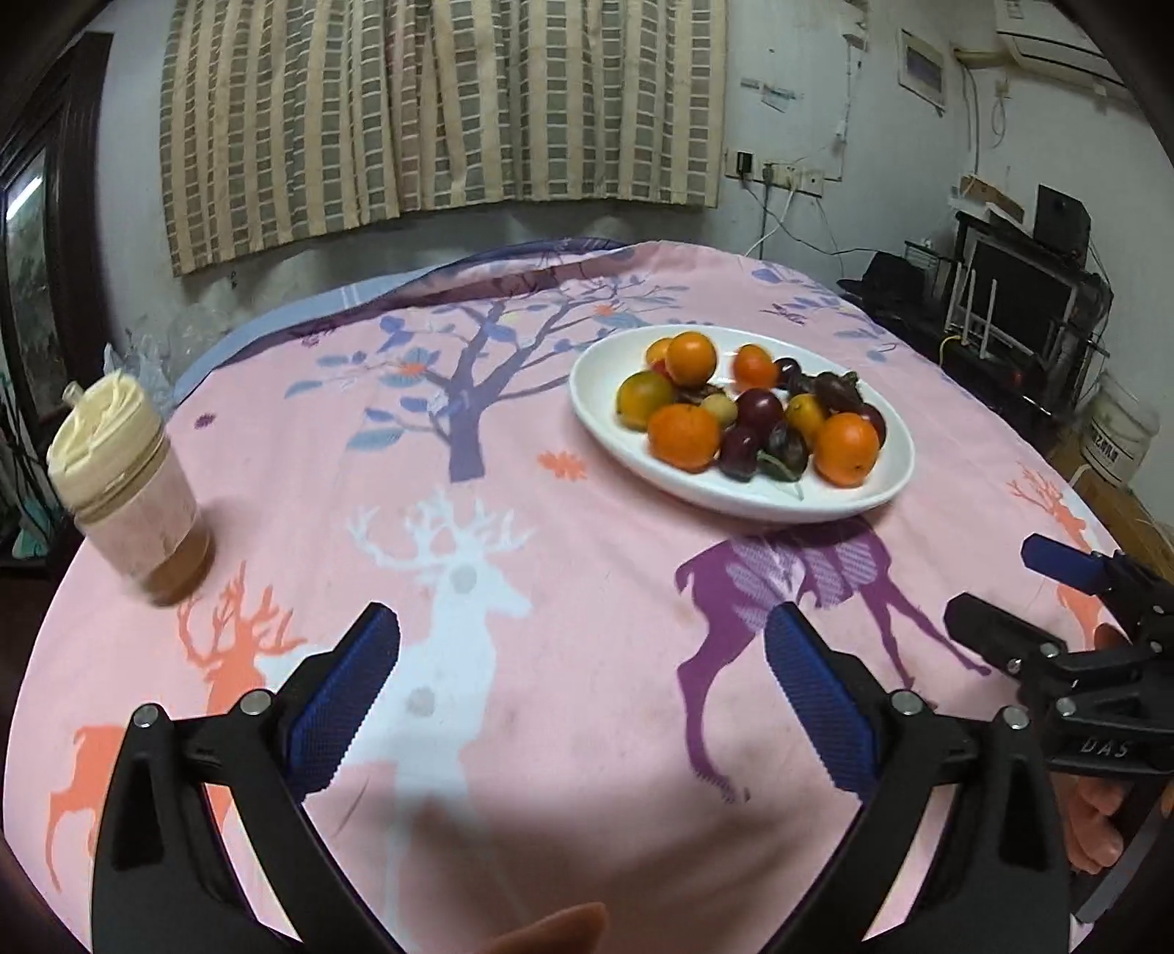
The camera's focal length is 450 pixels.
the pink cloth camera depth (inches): 6
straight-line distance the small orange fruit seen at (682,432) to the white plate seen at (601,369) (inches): 4
